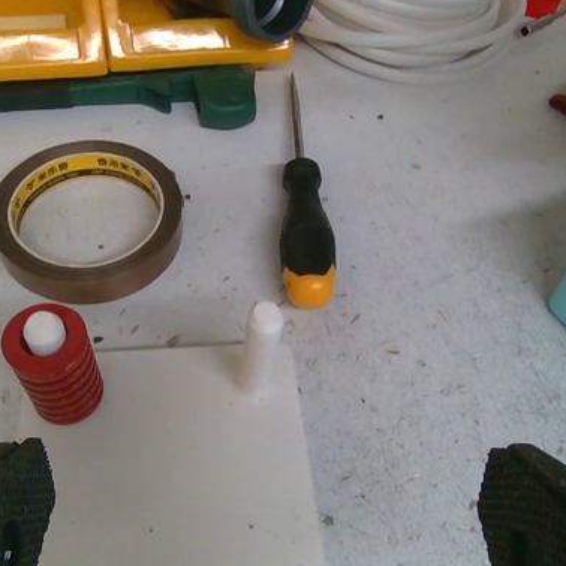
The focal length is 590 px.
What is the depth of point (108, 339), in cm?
28.5
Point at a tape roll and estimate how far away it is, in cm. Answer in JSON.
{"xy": [98, 282], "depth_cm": 28.1}
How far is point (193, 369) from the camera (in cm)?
26.4
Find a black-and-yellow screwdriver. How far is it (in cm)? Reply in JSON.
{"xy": [307, 240], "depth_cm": 29.7}
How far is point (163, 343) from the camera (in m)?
0.286
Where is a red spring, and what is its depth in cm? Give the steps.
Pixel: (60, 382)
Edges: (22, 383), (90, 342)
Apparent size = √((90 − 22)² + (383 − 342)²) = 79 px
Actual size ≈ 2.8 cm
Depth = focal length × actual size / apparent size = 590 × 2.8 / 79 = 20.9 cm
